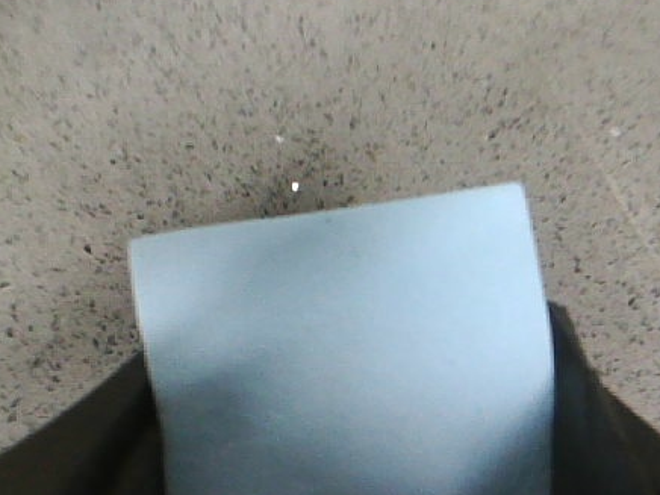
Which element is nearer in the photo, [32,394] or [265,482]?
[265,482]

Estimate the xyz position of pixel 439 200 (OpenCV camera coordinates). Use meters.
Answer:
(0.016, -0.007, 0.108)

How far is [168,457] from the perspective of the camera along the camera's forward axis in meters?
0.10

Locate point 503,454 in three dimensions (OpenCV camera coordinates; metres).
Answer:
(0.025, 0.030, 0.105)

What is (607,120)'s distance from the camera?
273 mm

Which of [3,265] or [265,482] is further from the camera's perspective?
[3,265]

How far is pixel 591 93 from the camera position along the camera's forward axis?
0.28m

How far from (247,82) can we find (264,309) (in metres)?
0.17

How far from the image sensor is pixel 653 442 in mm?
87

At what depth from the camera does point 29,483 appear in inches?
3.04

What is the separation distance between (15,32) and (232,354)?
0.641 ft

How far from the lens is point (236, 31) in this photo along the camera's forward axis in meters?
0.26

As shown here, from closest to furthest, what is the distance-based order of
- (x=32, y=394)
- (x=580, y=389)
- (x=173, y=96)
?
(x=580, y=389)
(x=32, y=394)
(x=173, y=96)

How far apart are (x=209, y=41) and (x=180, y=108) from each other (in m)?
0.03

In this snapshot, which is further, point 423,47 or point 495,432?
point 423,47

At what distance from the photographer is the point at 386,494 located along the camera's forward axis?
103 millimetres

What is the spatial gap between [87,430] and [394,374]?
1.59 inches

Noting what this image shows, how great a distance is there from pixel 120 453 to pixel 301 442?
2.4 centimetres

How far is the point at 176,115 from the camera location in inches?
9.99

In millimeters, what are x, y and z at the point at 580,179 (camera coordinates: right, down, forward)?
(92, -25, 267)

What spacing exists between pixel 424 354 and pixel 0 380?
17.1 cm

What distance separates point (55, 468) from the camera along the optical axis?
80 millimetres

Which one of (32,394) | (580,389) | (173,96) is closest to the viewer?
(580,389)
